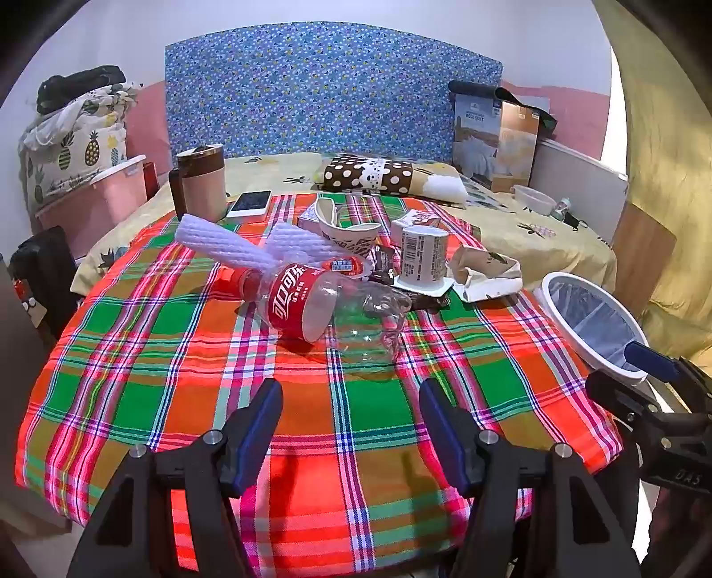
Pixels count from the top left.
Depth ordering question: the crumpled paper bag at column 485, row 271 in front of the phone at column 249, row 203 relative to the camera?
Yes
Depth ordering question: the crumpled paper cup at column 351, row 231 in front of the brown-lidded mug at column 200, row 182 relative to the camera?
Yes
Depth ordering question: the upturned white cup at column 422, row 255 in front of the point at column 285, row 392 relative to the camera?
No
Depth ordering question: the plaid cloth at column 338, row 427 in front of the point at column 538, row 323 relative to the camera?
Yes
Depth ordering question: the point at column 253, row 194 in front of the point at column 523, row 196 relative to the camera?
Yes
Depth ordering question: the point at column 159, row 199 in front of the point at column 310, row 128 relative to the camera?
Yes
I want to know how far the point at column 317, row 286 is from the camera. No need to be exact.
Approx. 8 inches
